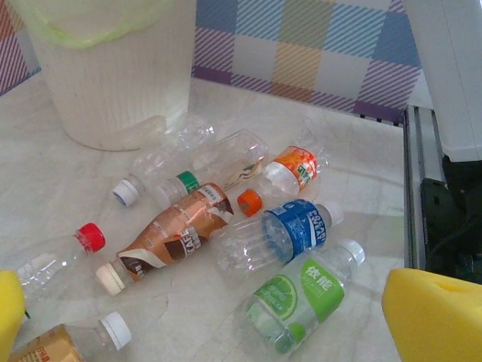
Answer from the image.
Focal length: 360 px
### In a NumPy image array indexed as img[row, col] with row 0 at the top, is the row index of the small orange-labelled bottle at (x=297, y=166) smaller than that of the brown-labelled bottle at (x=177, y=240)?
yes

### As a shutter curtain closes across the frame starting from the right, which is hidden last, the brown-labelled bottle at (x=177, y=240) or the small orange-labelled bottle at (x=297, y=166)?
the brown-labelled bottle

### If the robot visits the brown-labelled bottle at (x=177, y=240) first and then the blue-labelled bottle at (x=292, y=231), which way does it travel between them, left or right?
right

